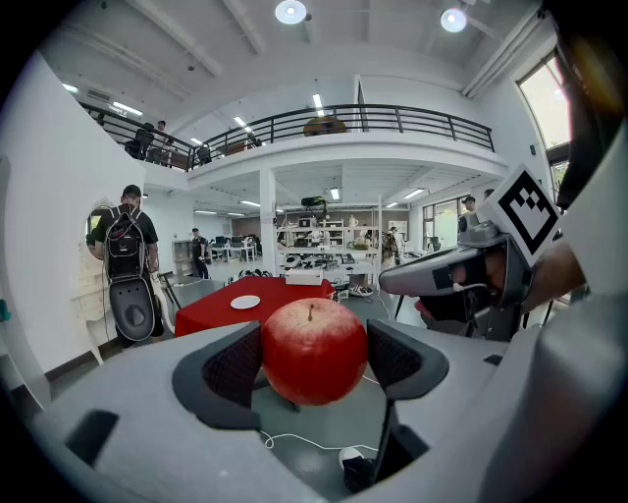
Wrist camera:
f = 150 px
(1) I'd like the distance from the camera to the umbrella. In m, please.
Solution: no umbrella visible
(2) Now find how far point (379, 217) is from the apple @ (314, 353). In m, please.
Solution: approximately 2.65m
